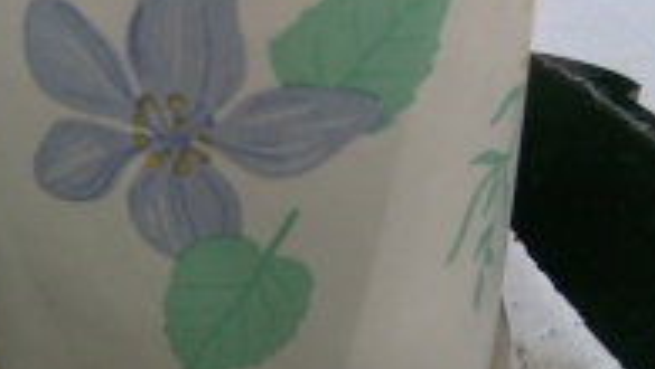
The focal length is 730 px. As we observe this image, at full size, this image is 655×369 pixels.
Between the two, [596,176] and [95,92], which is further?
[596,176]

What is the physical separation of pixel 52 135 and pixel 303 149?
0.080 ft

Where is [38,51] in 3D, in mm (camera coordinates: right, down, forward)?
(-27, -12, 64)

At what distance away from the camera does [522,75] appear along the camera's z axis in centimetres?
8.6

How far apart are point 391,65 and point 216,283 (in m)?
0.027

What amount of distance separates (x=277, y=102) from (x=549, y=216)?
0.055 meters

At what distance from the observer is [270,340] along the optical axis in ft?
0.254

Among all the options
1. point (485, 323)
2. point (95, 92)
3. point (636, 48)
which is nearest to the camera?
point (95, 92)

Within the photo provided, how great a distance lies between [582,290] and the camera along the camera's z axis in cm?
10.2

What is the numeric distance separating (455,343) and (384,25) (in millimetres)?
41

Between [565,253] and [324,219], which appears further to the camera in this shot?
[565,253]

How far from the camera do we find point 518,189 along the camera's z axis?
0.381 ft

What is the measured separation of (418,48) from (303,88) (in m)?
0.011

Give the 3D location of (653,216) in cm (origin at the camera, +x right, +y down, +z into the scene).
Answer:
(3.5, 0.3, 8.9)

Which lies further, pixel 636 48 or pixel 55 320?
pixel 636 48

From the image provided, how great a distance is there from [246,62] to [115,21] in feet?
0.040

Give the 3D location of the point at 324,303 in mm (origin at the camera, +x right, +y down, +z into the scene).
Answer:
(-1, 12, 77)

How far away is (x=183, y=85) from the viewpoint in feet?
0.212

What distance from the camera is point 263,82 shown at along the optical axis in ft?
0.215

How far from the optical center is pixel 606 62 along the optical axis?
0.302 meters

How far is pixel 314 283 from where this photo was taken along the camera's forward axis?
7.6 centimetres

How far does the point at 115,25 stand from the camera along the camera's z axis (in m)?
0.062

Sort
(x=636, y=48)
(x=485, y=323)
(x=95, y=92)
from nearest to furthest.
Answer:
(x=95, y=92)
(x=485, y=323)
(x=636, y=48)
